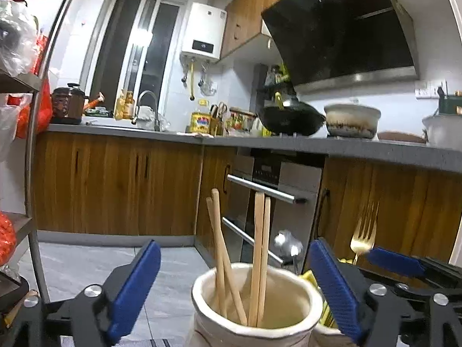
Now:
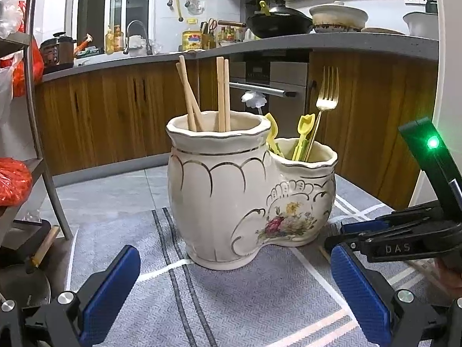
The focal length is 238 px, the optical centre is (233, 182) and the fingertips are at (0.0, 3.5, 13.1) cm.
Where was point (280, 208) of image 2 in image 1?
out of view
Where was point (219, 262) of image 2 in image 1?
out of view
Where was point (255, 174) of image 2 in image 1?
out of view
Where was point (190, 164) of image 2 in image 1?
out of view
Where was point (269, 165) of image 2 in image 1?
[311, 342]
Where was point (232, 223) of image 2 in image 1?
out of view
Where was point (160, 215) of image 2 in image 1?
out of view
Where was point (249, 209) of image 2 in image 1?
out of view
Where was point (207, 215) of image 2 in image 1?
out of view
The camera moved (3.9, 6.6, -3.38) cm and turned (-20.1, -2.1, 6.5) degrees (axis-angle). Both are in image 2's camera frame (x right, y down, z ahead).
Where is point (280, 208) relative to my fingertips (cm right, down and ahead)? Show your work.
In image 1: out of view, so can't triangulate
Estimated depth ~ 20.5 cm
Right of the camera ~ 4.2 cm
Down from the camera ~ 2.2 cm
From the fingertips = (right, down, depth) - fingertips = (4.2, 2.2, 20.5) - (0.0, 3.5, 13.1) = (4.2, -1.3, 7.4) cm
Between the fingers? no
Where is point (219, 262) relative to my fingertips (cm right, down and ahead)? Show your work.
In image 1: out of view, so can't triangulate
Estimated depth ~ 21.0 cm
Right of the camera ~ -1.2 cm
Down from the camera ~ 7.3 cm
From the fingertips = (right, down, depth) - fingertips = (-1.2, 7.3, 21.0) - (0.0, 3.5, 13.1) = (-1.2, 3.8, 7.9) cm
Between the fingers? no
